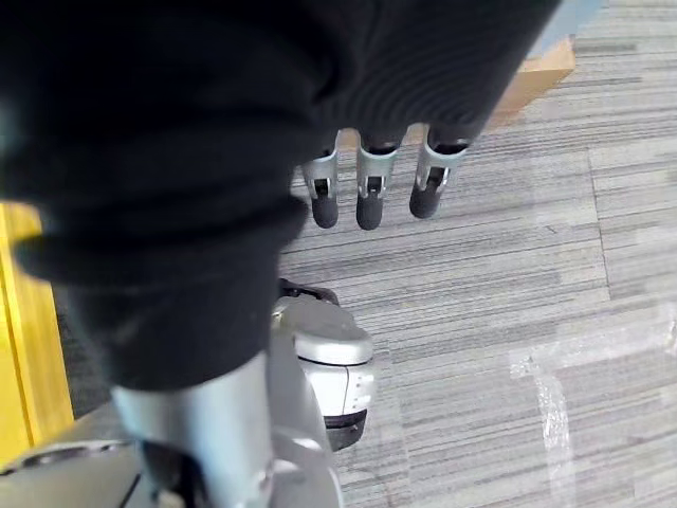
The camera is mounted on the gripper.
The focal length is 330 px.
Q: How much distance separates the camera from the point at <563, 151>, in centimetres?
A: Roughly 64.2 cm.
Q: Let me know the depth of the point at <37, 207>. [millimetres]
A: Roughly 65 mm.
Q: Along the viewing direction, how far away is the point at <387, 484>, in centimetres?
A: Roughly 59.5 cm.
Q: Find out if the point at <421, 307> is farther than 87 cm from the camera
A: No.
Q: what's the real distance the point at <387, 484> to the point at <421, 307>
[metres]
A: Roughly 0.320 m.
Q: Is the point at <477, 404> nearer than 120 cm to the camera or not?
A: Yes.
